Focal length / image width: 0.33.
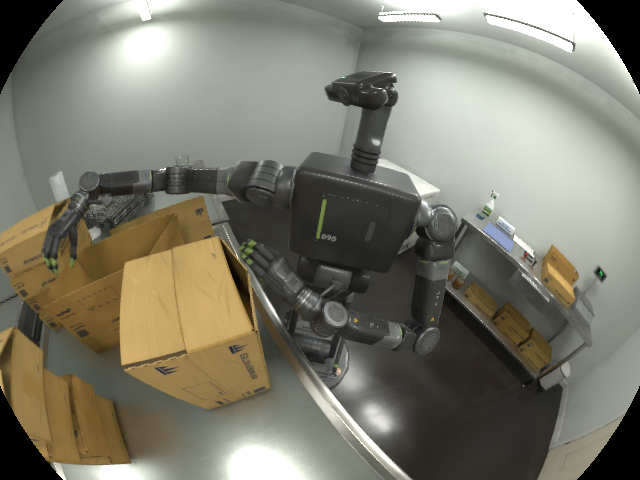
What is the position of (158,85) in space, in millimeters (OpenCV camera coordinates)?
(-1710, -1636, 1344)

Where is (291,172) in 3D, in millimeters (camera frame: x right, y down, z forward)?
(-65, -154, 465)

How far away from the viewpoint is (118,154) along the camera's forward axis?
147.3 centimetres

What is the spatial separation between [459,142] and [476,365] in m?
2.283

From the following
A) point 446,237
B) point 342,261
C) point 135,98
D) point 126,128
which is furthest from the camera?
point 126,128

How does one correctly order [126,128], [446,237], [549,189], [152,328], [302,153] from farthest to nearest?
[302,153]
[126,128]
[549,189]
[446,237]
[152,328]

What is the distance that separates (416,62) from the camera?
5.798 feet

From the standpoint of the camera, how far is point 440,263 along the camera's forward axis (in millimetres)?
467

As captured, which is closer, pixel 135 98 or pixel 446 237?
pixel 446 237

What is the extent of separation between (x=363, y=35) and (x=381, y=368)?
4156 millimetres

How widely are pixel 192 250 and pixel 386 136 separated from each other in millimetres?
2909

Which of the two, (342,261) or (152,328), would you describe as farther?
(342,261)

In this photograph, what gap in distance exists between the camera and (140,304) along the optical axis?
21.9cm

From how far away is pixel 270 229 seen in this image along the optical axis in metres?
2.426

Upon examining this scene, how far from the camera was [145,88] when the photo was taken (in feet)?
4.155

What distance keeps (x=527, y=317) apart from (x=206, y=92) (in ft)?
14.672

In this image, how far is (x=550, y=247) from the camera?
1.156m

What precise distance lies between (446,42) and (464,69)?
430mm

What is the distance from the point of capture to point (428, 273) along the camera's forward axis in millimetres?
482

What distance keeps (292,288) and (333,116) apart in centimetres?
322.0

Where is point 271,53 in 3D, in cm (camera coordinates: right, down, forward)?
(-58.7, -225.6, 181.6)

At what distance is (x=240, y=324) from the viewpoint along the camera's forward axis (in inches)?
9.51

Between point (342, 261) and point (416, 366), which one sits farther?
point (416, 366)
